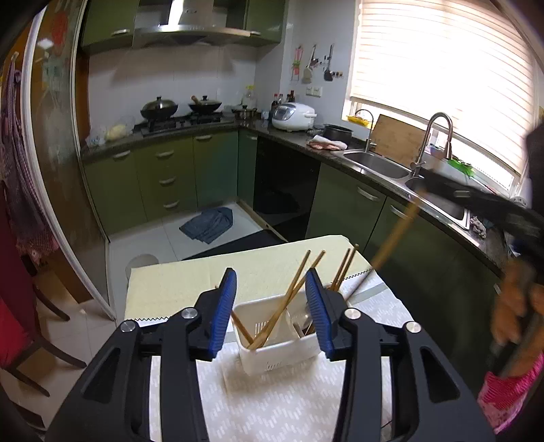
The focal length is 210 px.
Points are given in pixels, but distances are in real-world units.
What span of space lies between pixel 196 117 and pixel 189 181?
22.60 inches

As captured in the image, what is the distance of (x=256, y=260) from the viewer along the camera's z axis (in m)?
0.500

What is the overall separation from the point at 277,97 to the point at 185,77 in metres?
0.916

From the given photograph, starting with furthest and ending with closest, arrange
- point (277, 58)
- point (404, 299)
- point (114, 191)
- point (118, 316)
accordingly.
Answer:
point (277, 58) → point (114, 191) → point (118, 316) → point (404, 299)

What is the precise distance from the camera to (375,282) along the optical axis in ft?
1.518

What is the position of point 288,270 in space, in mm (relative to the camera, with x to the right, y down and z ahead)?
(42, 112, 481)

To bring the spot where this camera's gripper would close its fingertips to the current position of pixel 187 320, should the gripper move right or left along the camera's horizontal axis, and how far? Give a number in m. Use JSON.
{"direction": "left", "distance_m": 0.033}

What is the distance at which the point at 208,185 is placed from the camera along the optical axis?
173.5 centimetres

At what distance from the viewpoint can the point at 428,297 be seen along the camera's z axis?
27.66 inches

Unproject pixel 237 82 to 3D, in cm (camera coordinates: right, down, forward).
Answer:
(-34.7, -148.3, 183.6)

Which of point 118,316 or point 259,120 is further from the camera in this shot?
point 259,120

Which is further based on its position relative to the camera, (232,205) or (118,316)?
(232,205)

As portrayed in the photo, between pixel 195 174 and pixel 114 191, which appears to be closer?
pixel 114 191

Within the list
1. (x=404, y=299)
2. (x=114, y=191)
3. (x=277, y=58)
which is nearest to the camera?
(x=404, y=299)

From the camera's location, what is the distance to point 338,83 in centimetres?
130.5

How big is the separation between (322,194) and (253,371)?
3.245 feet

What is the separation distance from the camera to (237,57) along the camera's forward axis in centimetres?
165.8

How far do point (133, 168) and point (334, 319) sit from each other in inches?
63.04

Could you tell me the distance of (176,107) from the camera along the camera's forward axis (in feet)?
4.455

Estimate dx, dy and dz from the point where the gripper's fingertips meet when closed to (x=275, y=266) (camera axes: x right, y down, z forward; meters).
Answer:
(0.014, 0.069, 0.359)

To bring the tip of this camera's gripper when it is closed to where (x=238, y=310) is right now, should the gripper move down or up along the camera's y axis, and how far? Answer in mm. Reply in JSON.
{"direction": "down", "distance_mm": 68}

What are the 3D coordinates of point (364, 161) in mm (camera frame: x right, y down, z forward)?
(556, -363, 1104)

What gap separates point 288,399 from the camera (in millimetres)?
246

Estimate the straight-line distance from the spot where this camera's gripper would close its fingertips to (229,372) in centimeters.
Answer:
26.9

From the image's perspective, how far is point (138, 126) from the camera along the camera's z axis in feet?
4.526

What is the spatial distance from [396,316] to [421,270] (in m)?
0.505

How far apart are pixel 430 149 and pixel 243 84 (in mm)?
1890
